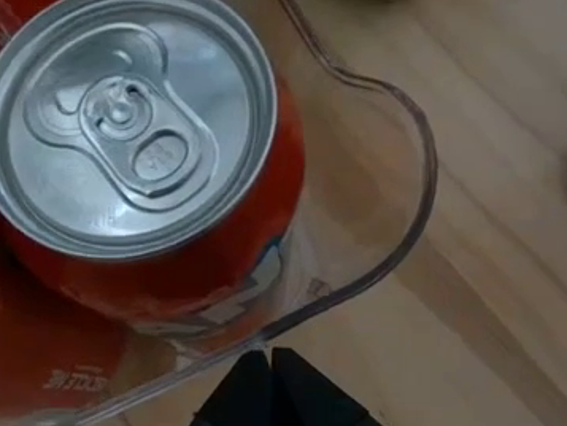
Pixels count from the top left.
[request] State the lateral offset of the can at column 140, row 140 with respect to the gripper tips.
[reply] 0.9 inches left
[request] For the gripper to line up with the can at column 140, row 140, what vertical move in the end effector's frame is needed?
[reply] 1.8 inches up
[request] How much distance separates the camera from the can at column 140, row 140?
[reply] 3.6 inches
